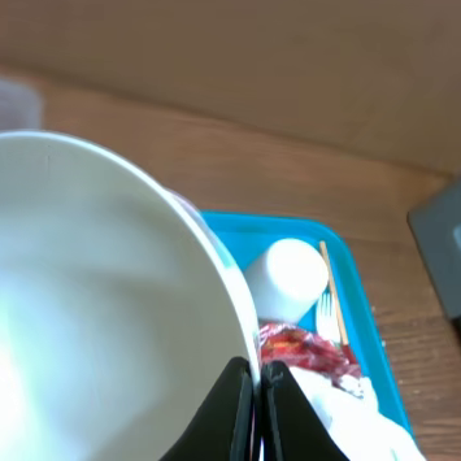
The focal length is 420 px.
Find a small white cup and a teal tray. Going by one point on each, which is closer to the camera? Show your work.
Small white cup: pixel (287, 277), depth: about 34.6 cm
Teal tray: pixel (247, 233), depth: about 45.9 cm
Depths: 34.6 < 45.9
Answer: small white cup
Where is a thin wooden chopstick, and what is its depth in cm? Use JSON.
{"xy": [344, 338], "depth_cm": 42.9}
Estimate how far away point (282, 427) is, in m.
0.064
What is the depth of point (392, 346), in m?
0.460
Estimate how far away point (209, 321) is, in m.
0.130
